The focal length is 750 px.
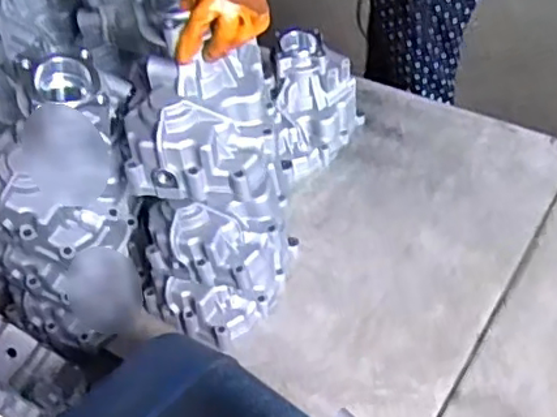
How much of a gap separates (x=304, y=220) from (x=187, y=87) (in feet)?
1.39

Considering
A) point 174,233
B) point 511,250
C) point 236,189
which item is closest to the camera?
point 236,189

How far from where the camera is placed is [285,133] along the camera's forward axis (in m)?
1.27

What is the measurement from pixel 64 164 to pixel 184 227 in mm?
176

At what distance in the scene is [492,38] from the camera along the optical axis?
2.10 metres

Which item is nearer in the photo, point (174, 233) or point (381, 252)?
point (174, 233)

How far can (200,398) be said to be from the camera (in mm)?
798

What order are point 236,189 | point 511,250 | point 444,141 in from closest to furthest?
point 236,189
point 511,250
point 444,141

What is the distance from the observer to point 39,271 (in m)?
1.01

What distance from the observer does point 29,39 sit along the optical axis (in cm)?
98.7

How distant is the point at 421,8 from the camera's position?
4.191ft

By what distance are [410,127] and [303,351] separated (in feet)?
1.58

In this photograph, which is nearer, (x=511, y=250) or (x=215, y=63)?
(x=215, y=63)

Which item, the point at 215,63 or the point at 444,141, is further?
the point at 444,141

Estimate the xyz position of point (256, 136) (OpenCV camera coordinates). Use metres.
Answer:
(-0.027, -0.089, 0.917)

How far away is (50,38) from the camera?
113.8cm

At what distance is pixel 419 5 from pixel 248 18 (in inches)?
21.89

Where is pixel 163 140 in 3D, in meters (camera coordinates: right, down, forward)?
(-0.130, -0.078, 0.843)

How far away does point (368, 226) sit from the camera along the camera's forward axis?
1208mm

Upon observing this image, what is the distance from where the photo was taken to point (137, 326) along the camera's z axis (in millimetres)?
1122

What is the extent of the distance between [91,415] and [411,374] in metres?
0.45

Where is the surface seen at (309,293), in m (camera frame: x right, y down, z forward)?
(0.047, 0.130, 1.135)

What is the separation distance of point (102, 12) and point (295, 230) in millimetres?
450
